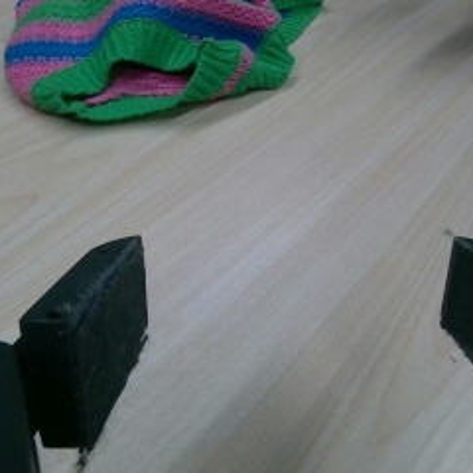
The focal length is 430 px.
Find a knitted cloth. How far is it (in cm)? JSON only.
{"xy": [111, 60], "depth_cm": 22.0}
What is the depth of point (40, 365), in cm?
6.6
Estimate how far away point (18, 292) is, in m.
0.157
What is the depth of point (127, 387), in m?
0.138
